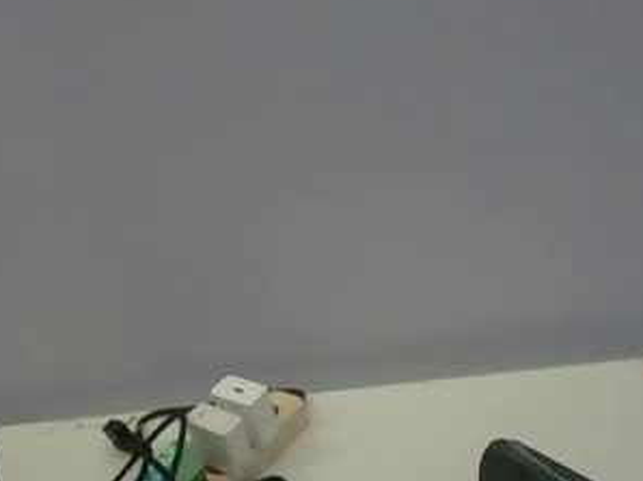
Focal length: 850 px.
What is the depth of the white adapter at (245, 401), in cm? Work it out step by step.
True span ~ 7.4 cm
Edges: (224, 377), (274, 433)
Span in the image = sqrt((274 - 224)**2 + (433 - 377)**2) = 75 px
Depth = focal length * true span / span in the image = 850 * 7.4 / 75 = 83.9 cm
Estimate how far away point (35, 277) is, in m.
0.943
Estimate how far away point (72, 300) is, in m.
0.954
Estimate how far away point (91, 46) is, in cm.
77.4
